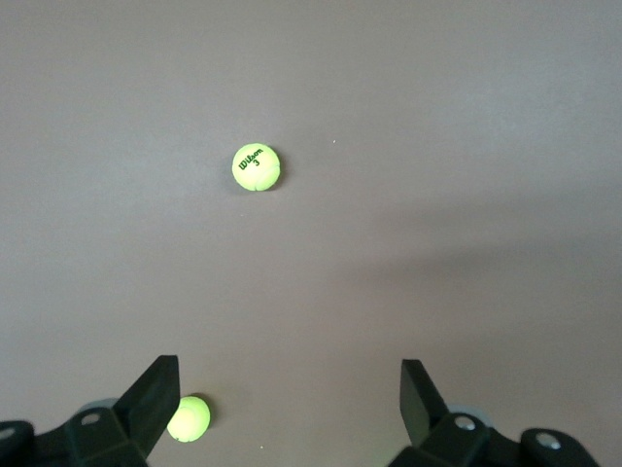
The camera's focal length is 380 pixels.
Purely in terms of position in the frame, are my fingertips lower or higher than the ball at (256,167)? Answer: lower
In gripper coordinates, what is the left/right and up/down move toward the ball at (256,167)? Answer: 0.07 m to the left / 0.13 m up
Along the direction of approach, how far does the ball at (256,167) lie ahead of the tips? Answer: approximately 0.37 m
